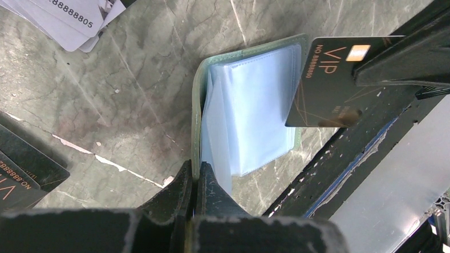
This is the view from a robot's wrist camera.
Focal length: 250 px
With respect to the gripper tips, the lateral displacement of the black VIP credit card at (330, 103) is 9 cm to the right.
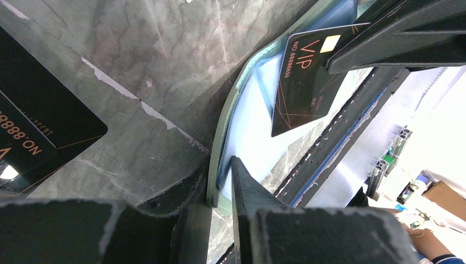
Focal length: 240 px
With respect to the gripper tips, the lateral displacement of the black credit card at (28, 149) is 6 cm to the left.
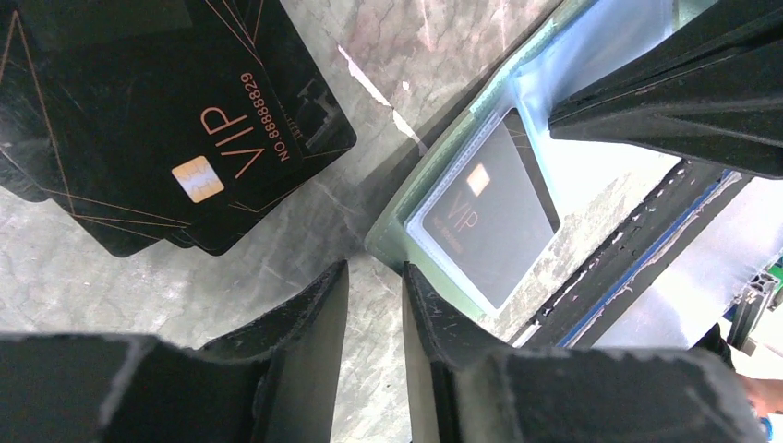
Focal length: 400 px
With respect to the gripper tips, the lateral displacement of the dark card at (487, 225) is 5 cm to the right.
